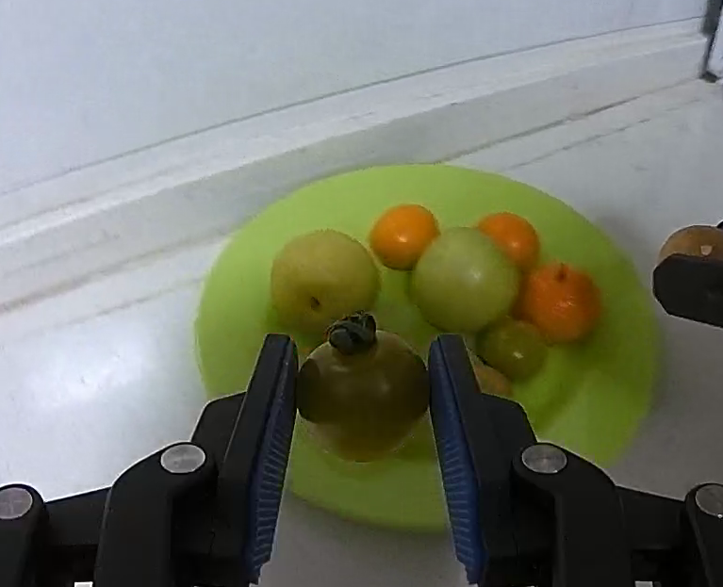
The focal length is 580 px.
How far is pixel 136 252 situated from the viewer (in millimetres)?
316

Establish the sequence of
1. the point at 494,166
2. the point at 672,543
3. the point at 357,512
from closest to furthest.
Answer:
the point at 672,543
the point at 357,512
the point at 494,166

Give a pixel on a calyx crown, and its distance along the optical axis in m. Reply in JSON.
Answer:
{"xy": [352, 332], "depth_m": 0.118}

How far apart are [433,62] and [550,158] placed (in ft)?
0.369

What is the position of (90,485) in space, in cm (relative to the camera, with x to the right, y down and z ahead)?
(-11.8, 8.9, 22.7)

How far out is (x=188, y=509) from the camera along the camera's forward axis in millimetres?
74

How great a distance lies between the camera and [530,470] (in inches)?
3.02

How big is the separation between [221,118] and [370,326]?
0.225m

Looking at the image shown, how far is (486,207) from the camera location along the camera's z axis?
32.9 centimetres

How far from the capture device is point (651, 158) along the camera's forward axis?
393 millimetres

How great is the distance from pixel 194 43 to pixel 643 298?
0.264 m

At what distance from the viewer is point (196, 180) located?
306mm

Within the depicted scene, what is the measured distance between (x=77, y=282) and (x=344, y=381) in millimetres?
250

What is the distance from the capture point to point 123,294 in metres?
0.304

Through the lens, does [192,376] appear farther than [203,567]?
Yes

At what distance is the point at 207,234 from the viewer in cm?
33.2

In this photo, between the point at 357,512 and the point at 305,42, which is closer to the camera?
the point at 357,512

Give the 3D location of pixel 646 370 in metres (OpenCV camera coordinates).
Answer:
(0.130, 0.039, 0.243)
